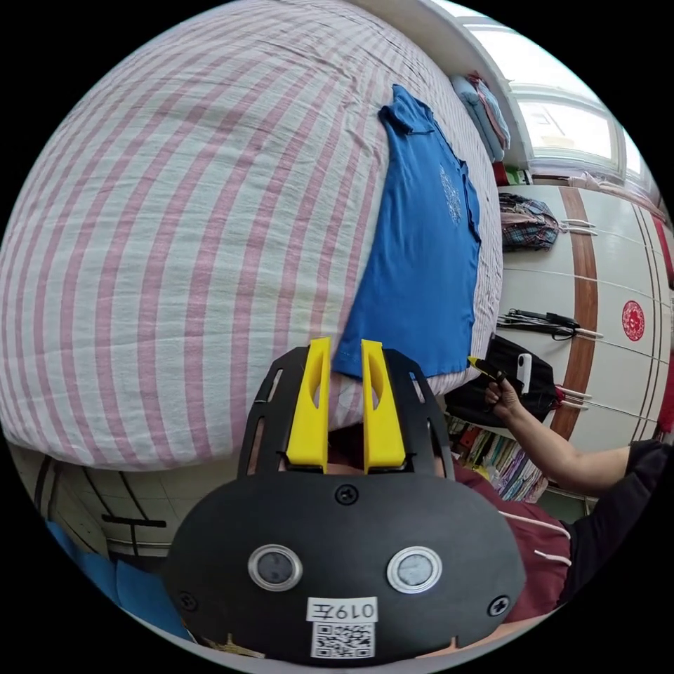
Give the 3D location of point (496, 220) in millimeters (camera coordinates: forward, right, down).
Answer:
(796, 919, -700)

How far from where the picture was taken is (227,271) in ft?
0.44

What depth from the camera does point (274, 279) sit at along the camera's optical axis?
0.16m

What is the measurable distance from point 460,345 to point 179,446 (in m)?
0.60

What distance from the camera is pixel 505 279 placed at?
135.0 centimetres

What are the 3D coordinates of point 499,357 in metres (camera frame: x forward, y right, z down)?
(1.268, 1.285, 0.132)

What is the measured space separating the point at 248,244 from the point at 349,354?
151 mm

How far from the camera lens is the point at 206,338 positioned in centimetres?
12.9

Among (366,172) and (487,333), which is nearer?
(366,172)

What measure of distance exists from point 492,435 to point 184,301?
232.5cm

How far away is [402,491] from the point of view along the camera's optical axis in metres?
0.04

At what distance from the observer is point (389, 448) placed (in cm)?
6.3

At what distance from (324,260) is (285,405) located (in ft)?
0.51

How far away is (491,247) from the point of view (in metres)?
0.68

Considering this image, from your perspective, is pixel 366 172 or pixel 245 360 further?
pixel 366 172

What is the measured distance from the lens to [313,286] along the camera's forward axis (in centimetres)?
18.5

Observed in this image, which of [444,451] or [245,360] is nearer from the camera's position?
[444,451]

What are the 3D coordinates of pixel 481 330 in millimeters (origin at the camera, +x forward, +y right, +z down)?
(676, 579, -44)

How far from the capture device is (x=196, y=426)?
0.423 feet

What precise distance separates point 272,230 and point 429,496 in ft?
0.65

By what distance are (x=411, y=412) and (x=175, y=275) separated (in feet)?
0.56

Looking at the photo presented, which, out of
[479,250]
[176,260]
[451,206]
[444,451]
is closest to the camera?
[444,451]

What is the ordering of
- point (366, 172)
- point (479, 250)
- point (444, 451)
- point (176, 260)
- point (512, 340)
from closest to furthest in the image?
point (444, 451) < point (176, 260) < point (366, 172) < point (479, 250) < point (512, 340)
